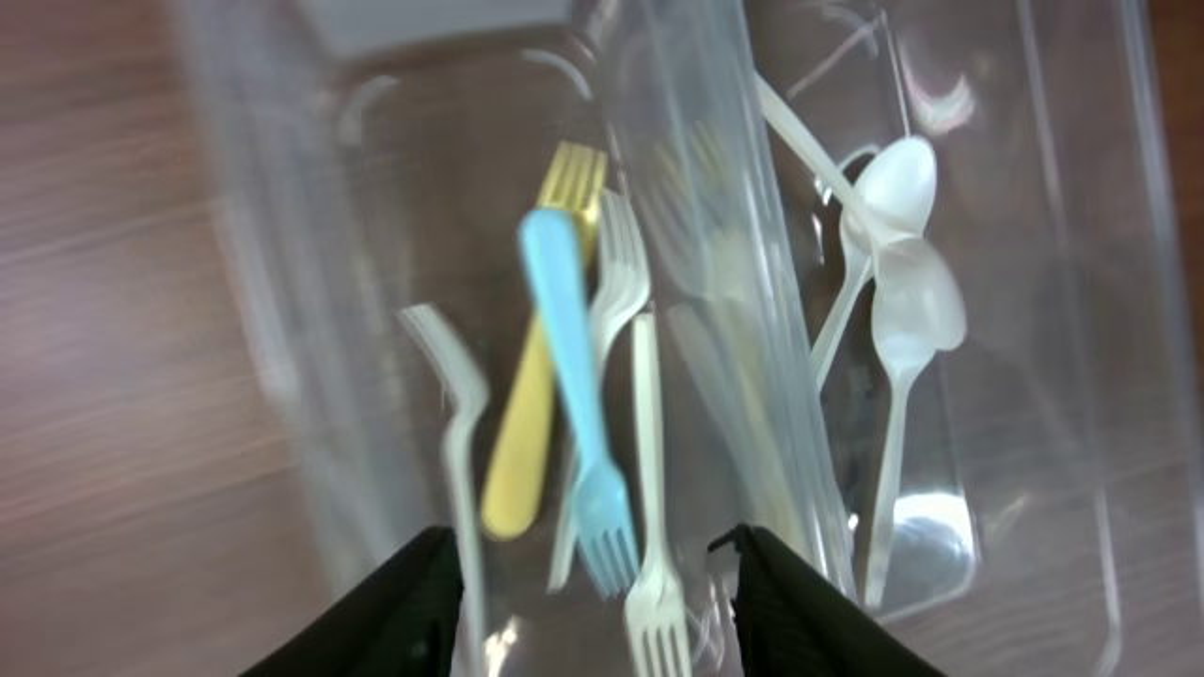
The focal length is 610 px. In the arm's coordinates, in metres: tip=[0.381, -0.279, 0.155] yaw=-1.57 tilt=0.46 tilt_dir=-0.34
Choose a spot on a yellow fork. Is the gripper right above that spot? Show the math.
Yellow fork: pixel (574, 181)
Where the gripper would land: (536, 408)
Offset right in the image ≈ 0.015 m
Offset up in the image ≈ 0.096 m
Image right, in the arm's axes = (cos(yaw), sin(yaw)) = (cos(-1.57), sin(-1.57)) = (0.001, -1.000)
Image up, in the arm's axes = (-sin(yaw), cos(yaw)) = (1.000, 0.001)
Move = offset right * image right + offset up * image up = 0.015 * (0.001, -1.000) + 0.096 * (1.000, 0.001) = (0.096, -0.015) m
Goal = tip + move = (0.381, -0.279) + (0.096, -0.015) = (0.477, -0.294) m
Length of the move = sqrt(0.096^2 + (-0.015)^2) = 0.097 m
Lined up (within 0.02 m)? 0.097 >= 0.02, so no
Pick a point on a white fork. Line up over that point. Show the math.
White fork: pixel (625, 279)
Where the gripper would land: (536, 408)
Offset right in the image ≈ 0.037 m
Offset up in the image ≈ 0.055 m
Image right, in the arm's axes = (cos(yaw), sin(yaw)) = (cos(-1.57), sin(-1.57)) = (0.001, -1.000)
Image up, in the arm's axes = (-sin(yaw), cos(yaw)) = (1.000, 0.001)
Move = offset right * image right + offset up * image up = 0.037 * (0.001, -1.000) + 0.055 * (1.000, 0.001) = (0.055, -0.037) m
Goal = tip + move = (0.381, -0.279) + (0.055, -0.037) = (0.436, -0.316) m
Length of the move = sqrt(0.055^2 + (-0.037)^2) = 0.066 m
Already lined up (within 0.02 m)? 0.066 >= 0.02, so no
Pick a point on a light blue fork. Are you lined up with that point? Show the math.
Light blue fork: pixel (550, 232)
Where the gripper would land: (536, 408)
Offset right in the image ≈ 0.004 m
Offset up in the image ≈ 0.074 m
Image right, in the arm's axes = (cos(yaw), sin(yaw)) = (cos(-1.57), sin(-1.57)) = (0.001, -1.000)
Image up, in the arm's axes = (-sin(yaw), cos(yaw)) = (1.000, 0.001)
Move = offset right * image right + offset up * image up = 0.004 * (0.001, -1.000) + 0.074 * (1.000, 0.001) = (0.074, -0.004) m
Goal = tip + move = (0.381, -0.279) + (0.074, -0.004) = (0.455, -0.283) m
Length of the move = sqrt(0.074^2 + (-0.004)^2) = 0.074 m
Lined up (within 0.02 m)? 0.074 >= 0.02, so no
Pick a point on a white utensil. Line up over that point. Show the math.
White utensil: pixel (653, 610)
Where the gripper would land: (536, 408)
Offset right in the image ≈ 0.053 m
Offset up in the image ≈ -0.093 m
Image right, in the arm's axes = (cos(yaw), sin(yaw)) = (cos(-1.57), sin(-1.57)) = (0.001, -1.000)
Image up, in the arm's axes = (-sin(yaw), cos(yaw)) = (1.000, 0.001)
Move = offset right * image right + offset up * image up = 0.053 * (0.001, -1.000) + (-0.093) * (1.000, 0.001) = (-0.093, -0.053) m
Goal = tip + move = (0.381, -0.279) + (-0.093, -0.053) = (0.288, -0.332) m
Length of the move = sqrt((-0.093)^2 + (-0.053)^2) = 0.107 m
Already lined up (within 0.02 m)? 0.107 >= 0.02, so no
